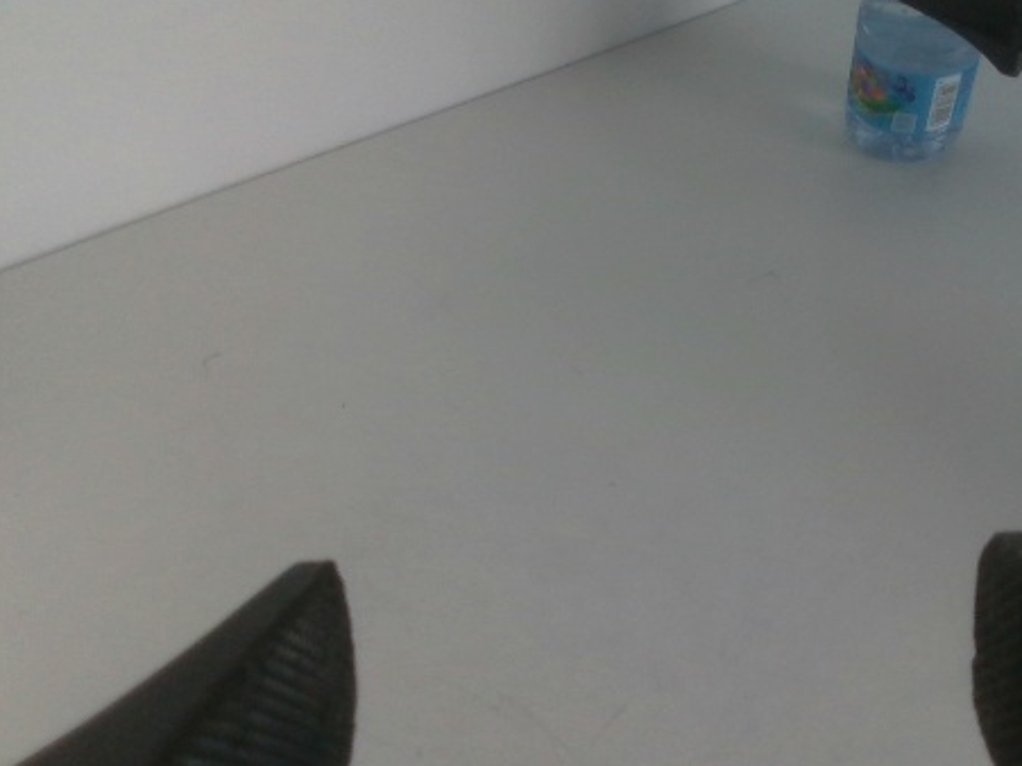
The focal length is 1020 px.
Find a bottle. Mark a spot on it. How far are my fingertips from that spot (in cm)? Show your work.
Where the fingertips would meet: pixel (684, 608), depth ≈ 11.9 cm
Bottle: pixel (916, 64), depth ≈ 52.8 cm
Forward = object depth - fingertip depth = 52.8 - 11.9 = 40.9 cm
Right of the fingertips ≈ 13.2 cm
Down from the fingertips ≈ -18.1 cm
Total distance = √(forward² + right² + down²) = √(40.9² + 13.2² + (-18.1)²) = 46.6 cm
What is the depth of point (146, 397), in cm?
49.9
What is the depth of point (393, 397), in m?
0.491
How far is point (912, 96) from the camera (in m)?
0.540
